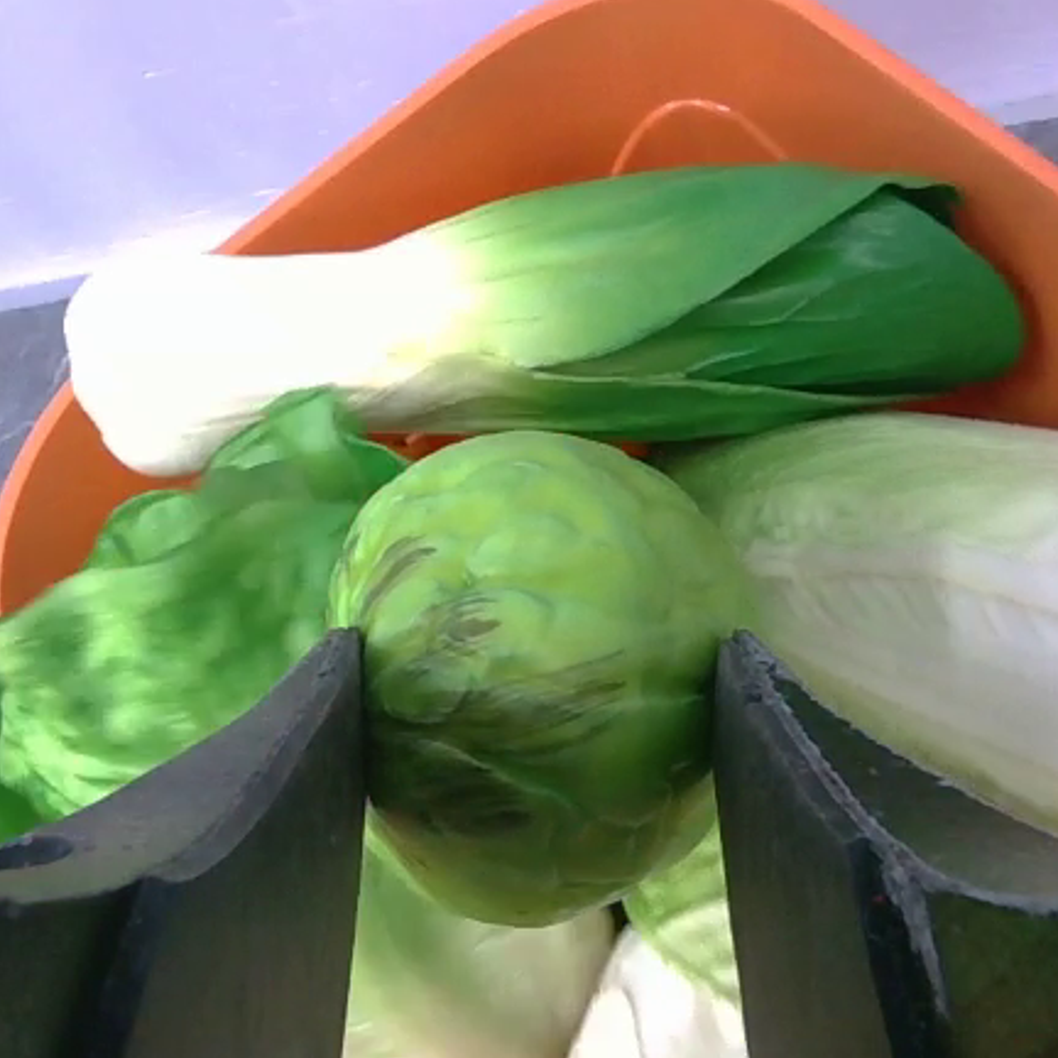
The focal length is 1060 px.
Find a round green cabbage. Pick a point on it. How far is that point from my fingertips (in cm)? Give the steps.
Where the fingertips would meet: pixel (547, 651), depth ≈ 15.0 cm
Round green cabbage: pixel (537, 579), depth ≈ 13.6 cm
Forward = object depth - fingertip depth = 13.6 - 15.0 = -1.4 cm
Right of the fingertips ≈ -0.1 cm
Down from the fingertips ≈ -1.1 cm
Distance = √(forward² + right² + down²) = √((-1.4)² + (-0.1)² + (-1.1)²) = 1.8 cm
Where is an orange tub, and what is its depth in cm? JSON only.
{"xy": [682, 64], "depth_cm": 30.2}
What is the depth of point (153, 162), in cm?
55.6
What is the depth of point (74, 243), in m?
0.630
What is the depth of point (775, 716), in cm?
11.0
